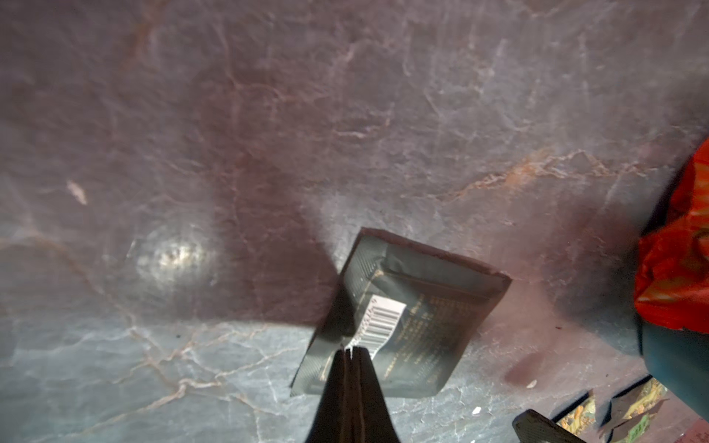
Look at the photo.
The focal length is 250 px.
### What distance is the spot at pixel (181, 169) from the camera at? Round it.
about 7 centimeters

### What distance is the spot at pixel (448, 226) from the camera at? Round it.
about 10 centimeters

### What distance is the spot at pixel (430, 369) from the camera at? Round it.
about 13 centimeters

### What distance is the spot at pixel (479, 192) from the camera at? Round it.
about 10 centimeters

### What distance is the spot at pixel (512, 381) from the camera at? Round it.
about 17 centimeters

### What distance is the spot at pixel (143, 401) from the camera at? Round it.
about 9 centimeters

